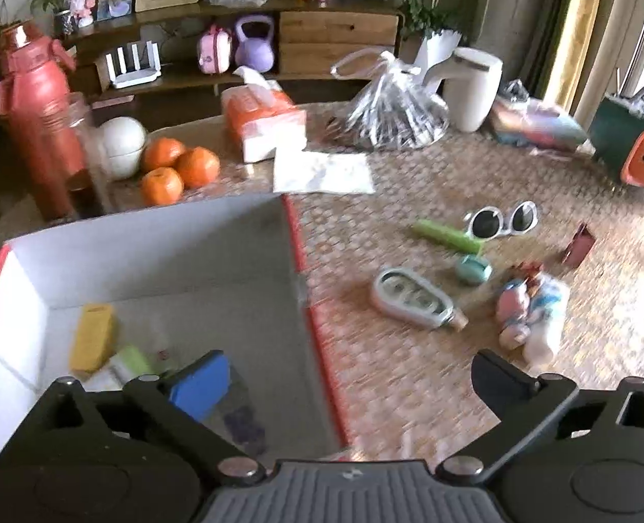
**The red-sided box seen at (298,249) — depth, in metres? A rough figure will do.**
Maybe 0.27 m.

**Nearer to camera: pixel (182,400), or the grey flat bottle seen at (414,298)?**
Pixel (182,400) is nearer.

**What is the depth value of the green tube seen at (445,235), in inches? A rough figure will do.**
It's about 16 in away.

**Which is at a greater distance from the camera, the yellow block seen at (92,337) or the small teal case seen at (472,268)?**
It's the small teal case.

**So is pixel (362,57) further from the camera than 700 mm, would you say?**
no

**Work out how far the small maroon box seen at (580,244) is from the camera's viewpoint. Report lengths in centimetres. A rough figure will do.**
38 cm.

